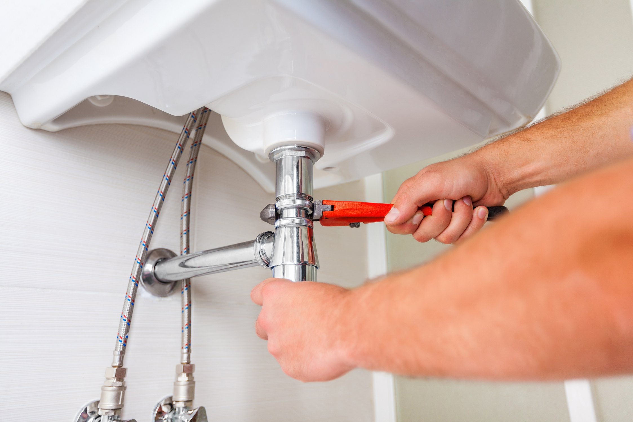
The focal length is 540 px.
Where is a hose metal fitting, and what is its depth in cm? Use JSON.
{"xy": [113, 391], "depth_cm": 56.4}
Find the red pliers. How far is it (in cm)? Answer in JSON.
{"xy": [370, 212], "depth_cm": 57.0}
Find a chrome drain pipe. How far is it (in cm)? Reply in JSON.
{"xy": [293, 214], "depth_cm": 54.3}
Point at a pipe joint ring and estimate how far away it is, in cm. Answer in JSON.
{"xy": [293, 222], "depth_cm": 53.8}
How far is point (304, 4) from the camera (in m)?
0.421
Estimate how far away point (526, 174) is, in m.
0.646
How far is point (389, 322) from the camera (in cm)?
33.3
